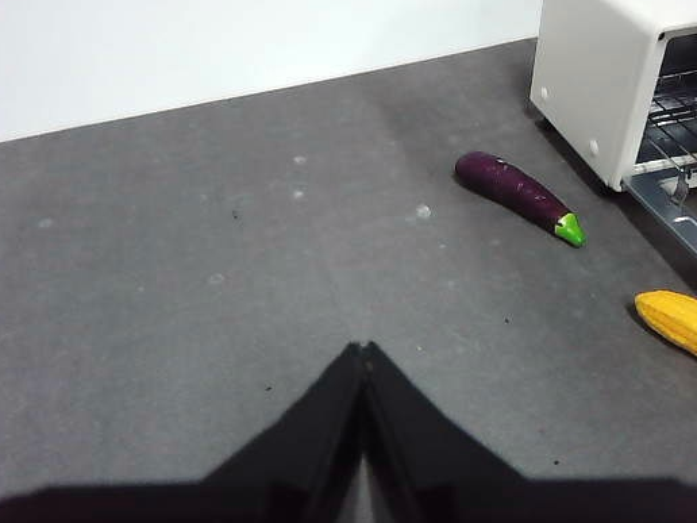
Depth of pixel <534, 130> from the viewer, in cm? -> The depth of pixel <534, 130> is 75.6 cm.
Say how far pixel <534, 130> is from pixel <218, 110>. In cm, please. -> Measured in 3D, the distance from pixel <534, 130> to pixel <218, 110> is 42.9 cm.
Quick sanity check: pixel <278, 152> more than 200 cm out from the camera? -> No.
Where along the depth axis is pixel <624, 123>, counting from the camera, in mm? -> The camera sees pixel <624, 123> at a depth of 573 mm.
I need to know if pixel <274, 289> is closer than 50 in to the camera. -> Yes.
